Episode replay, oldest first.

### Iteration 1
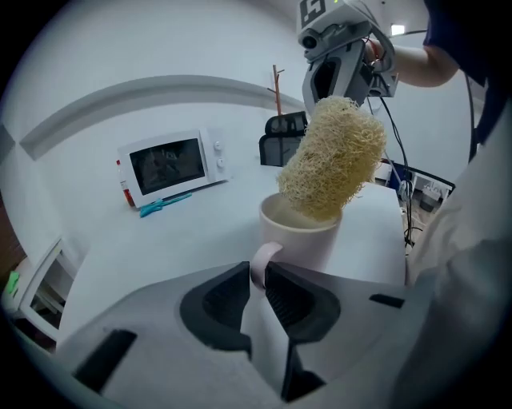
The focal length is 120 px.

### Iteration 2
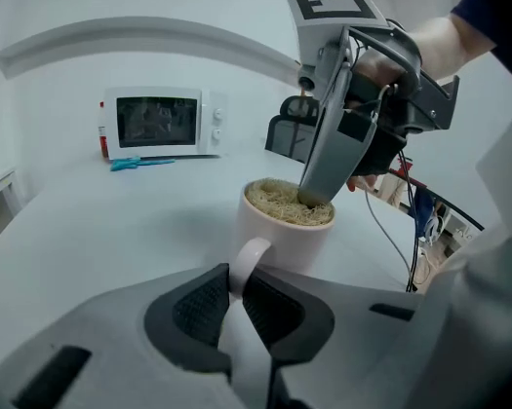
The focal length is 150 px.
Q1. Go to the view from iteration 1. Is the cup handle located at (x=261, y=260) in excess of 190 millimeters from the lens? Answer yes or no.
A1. No.

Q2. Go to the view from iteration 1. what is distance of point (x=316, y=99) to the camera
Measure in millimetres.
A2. 100

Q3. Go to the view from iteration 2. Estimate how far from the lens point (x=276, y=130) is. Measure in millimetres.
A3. 893

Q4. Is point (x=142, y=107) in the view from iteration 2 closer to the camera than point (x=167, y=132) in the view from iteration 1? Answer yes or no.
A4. Yes.

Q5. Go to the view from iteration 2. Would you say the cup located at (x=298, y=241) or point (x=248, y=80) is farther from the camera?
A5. point (x=248, y=80)

